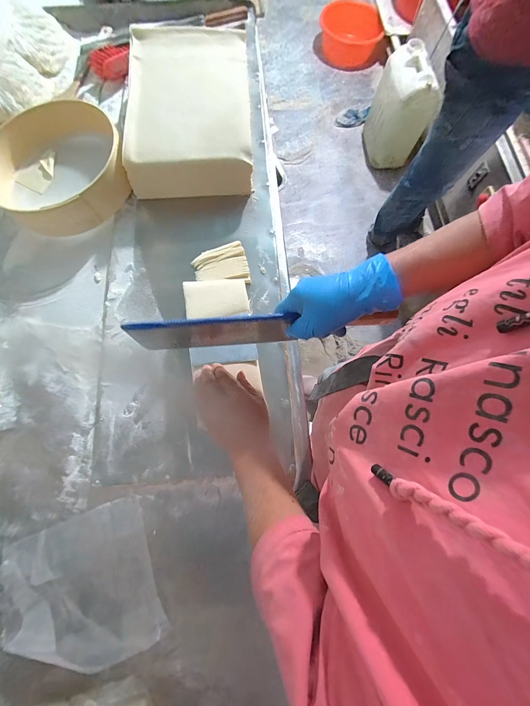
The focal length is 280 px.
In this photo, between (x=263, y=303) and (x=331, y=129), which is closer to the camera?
(x=263, y=303)

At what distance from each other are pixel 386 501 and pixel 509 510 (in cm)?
6.3

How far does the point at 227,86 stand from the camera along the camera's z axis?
594 millimetres

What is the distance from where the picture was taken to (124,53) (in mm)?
717

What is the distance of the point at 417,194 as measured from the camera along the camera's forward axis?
1.18 m

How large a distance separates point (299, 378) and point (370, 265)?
0.962ft

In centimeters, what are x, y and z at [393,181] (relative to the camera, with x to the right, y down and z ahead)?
(88.3, -118.4, 193.8)

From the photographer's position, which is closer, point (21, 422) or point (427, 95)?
point (21, 422)

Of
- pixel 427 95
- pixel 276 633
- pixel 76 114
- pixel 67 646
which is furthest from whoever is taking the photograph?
pixel 427 95

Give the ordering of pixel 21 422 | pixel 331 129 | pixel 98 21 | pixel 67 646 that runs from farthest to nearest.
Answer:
pixel 331 129, pixel 98 21, pixel 21 422, pixel 67 646

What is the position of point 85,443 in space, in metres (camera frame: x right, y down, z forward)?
(-0.331, 0.166, 0.517)

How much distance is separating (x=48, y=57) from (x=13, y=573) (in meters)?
1.21

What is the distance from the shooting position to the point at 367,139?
1.80 m

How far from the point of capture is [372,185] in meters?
1.82

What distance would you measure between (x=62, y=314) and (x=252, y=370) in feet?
1.42

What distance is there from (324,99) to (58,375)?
2581 millimetres

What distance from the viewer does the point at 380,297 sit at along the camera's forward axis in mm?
294

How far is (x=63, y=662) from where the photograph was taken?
41.0 centimetres

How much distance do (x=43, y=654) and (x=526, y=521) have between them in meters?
0.63

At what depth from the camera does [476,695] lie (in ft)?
0.38

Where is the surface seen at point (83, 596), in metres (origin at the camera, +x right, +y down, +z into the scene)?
(-0.291, 0.389, 0.450)

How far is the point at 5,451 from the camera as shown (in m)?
0.51

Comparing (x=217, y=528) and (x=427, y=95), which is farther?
(x=427, y=95)
